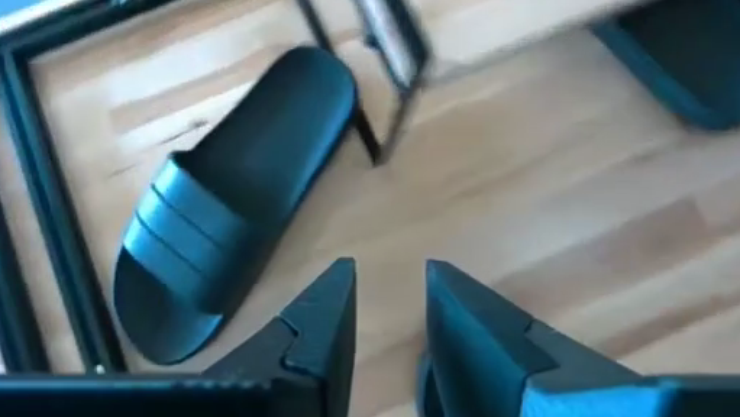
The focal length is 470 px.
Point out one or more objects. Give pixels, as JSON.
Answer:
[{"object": "slide", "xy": [236, 197]}]

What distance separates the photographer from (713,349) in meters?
0.358

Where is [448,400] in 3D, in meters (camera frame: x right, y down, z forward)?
(0.014, 0.034, 0.085)

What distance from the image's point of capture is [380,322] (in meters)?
0.358

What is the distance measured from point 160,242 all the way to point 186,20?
199mm

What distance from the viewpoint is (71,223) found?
0.359 meters

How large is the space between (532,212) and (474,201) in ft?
0.150

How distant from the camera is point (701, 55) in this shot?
37.9 centimetres

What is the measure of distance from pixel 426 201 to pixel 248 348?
1.029 ft

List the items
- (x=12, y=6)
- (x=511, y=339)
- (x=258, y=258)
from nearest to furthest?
1. (x=511, y=339)
2. (x=258, y=258)
3. (x=12, y=6)

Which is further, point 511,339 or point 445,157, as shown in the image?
point 445,157

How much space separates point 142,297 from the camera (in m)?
0.341

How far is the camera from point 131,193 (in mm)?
369

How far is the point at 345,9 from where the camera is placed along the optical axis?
39.1 cm

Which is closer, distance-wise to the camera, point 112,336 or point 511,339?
point 511,339

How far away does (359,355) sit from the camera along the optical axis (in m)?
0.355

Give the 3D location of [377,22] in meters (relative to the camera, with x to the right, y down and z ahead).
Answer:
(0.003, -0.095, 0.238)

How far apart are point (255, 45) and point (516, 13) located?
22.7cm
